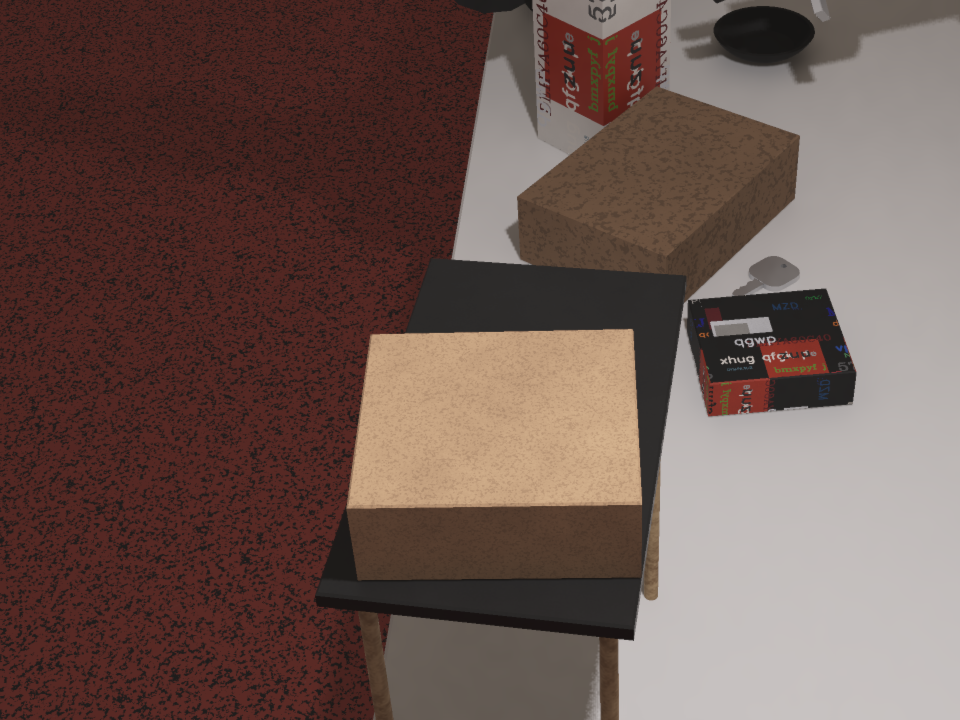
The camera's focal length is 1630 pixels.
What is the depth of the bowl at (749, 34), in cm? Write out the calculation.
Real span: about 7.4 cm
Opposite edges: (714, 34), (814, 34)
Span in pixels = 814 - 714 = 100 px
Distance from the camera = focal length * real span / span in pixels = 1630 * 7.4 / 100 = 120.6 cm
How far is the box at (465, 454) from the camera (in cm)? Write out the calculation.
Real span: about 10.2 cm
Opposite edges: (354, 456), (639, 453)
Span in pixels = sqrt((639 - 354)^2 + (456 - 453)^2) = 285 px
Distance from the camera = focal length * real span / span in pixels = 1630 * 10.2 / 285 = 58.3 cm
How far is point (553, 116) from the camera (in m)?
1.133
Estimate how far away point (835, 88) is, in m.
1.187
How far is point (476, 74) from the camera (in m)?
2.408
